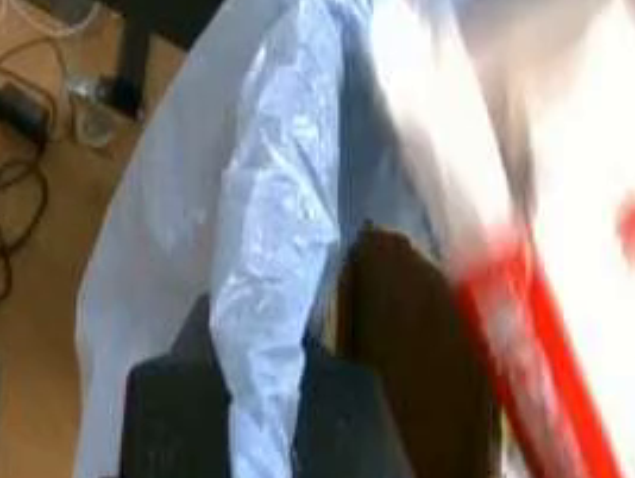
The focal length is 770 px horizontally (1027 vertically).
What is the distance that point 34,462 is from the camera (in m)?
0.980

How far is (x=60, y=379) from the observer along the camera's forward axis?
3.538 feet

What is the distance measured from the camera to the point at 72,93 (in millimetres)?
1366

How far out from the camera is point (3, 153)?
126.5 cm

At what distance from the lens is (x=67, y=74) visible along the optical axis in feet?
4.790

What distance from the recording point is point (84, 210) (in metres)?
1.298

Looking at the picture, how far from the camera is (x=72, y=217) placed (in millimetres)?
1274

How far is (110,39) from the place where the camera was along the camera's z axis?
159.6 cm
